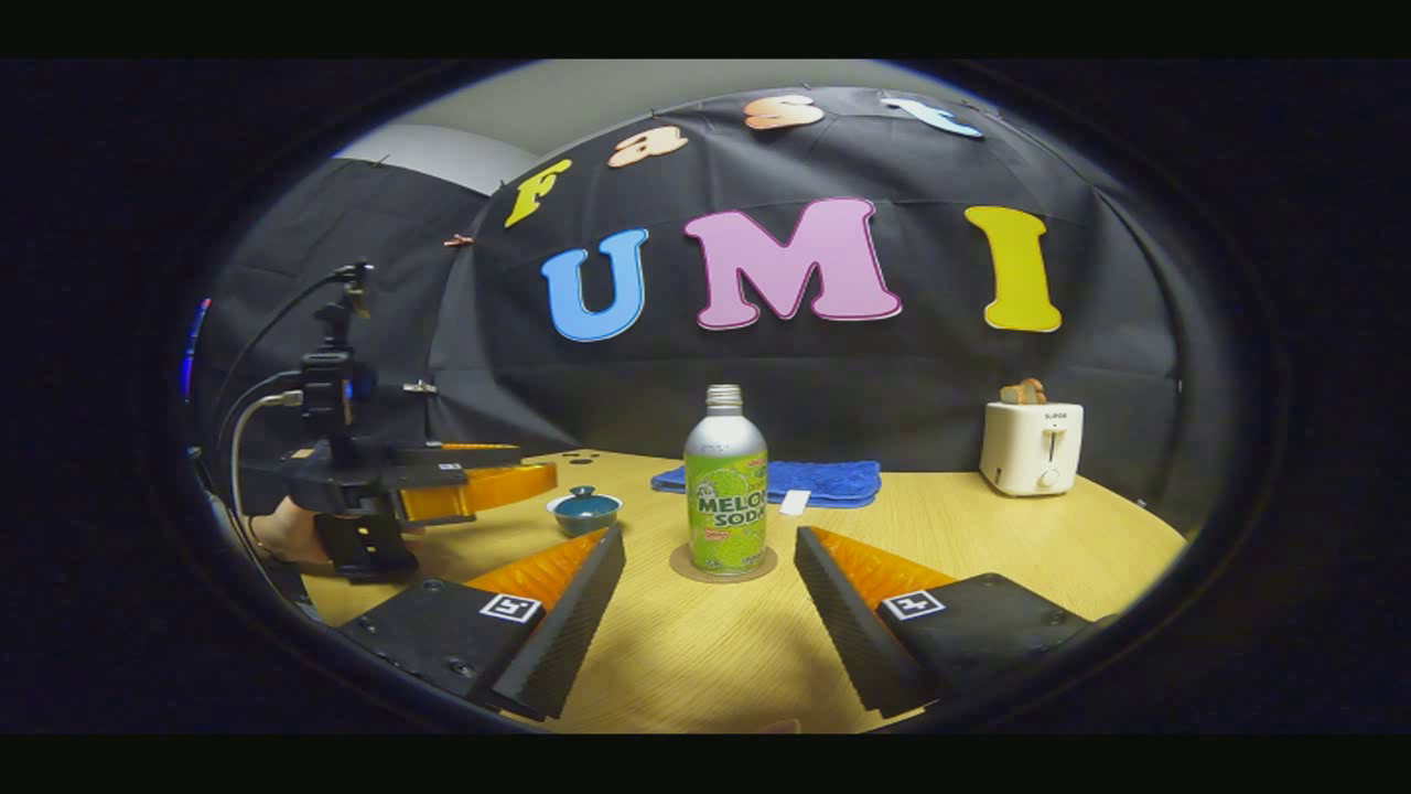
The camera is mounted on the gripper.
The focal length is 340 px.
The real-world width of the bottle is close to 6 cm.
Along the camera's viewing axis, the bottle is 24 cm out.
